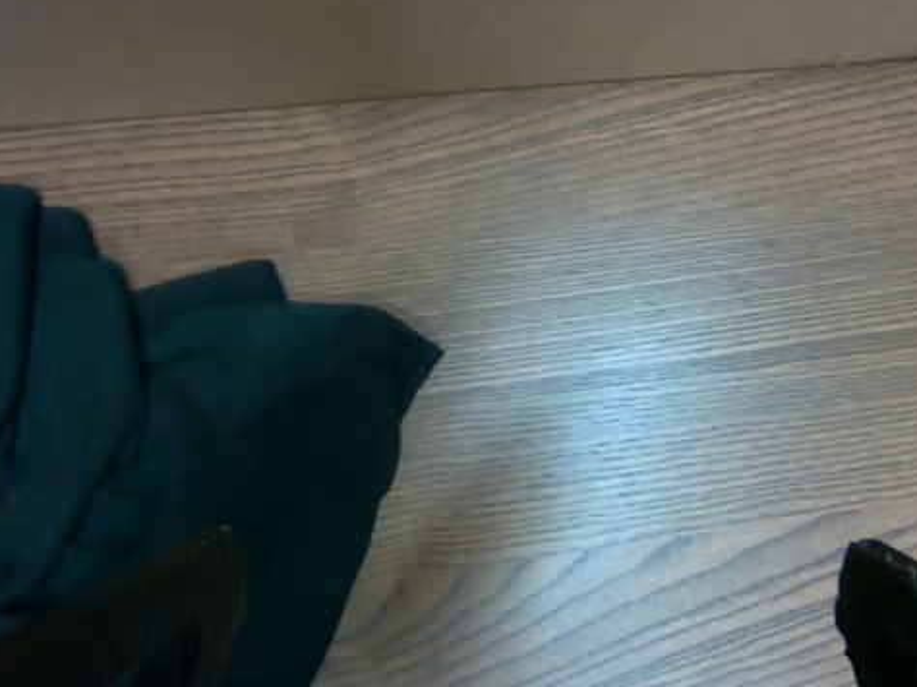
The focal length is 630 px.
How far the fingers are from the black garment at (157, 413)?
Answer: 10.8 inches
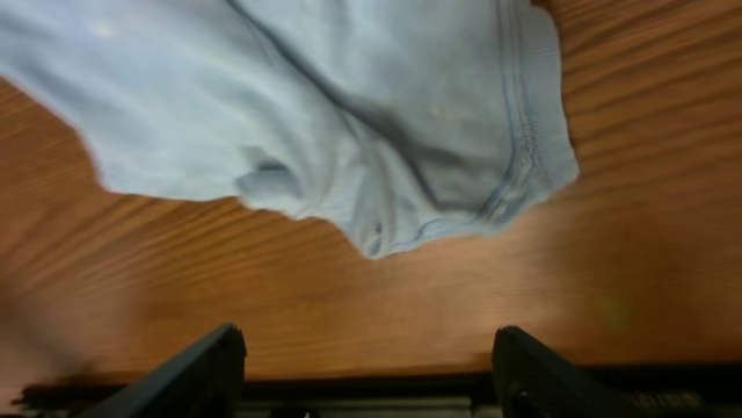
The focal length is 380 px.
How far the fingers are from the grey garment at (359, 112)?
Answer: 4.4 inches
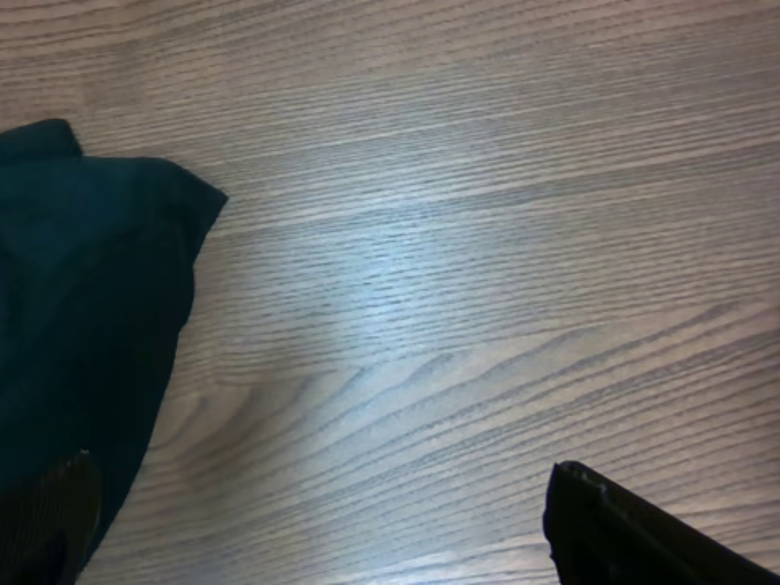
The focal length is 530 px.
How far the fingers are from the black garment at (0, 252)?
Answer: 10.4 inches
